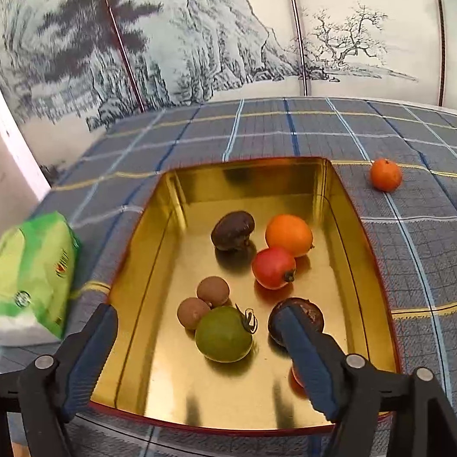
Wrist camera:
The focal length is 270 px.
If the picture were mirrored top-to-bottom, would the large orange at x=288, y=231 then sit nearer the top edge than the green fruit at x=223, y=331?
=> No
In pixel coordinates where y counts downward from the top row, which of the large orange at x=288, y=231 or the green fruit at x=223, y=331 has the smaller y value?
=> The large orange
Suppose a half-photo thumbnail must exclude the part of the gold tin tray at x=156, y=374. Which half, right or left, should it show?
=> Right
